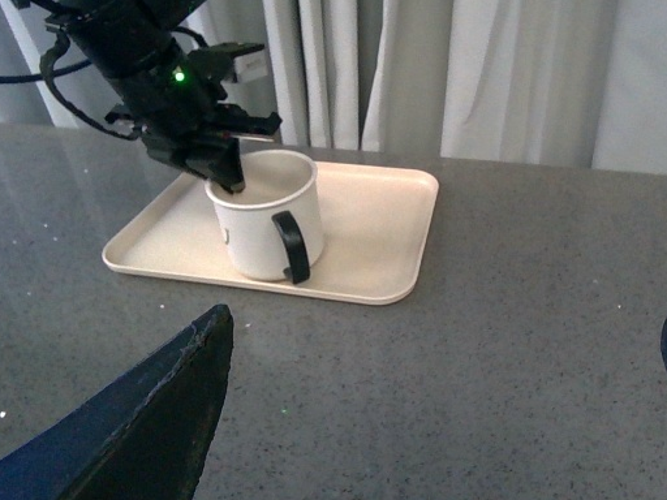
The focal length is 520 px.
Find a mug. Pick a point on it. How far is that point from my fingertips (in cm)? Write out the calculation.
Where the fingertips would meet: pixel (446, 323), depth ≈ 10.0 cm
Mug: pixel (265, 218), depth ≈ 42.1 cm
Ahead = object depth − fingertip depth = 42.1 − 10.0 = 32.1 cm
Right of the fingertips ≈ -12.2 cm
Down from the fingertips ≈ -1.3 cm
Distance = √(ahead² + right² + down²) = √(32.1² + (-12.2)² + (-1.3)²) = 34.4 cm
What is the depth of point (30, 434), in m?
0.345
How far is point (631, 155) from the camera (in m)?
0.624
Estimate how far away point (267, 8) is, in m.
0.605
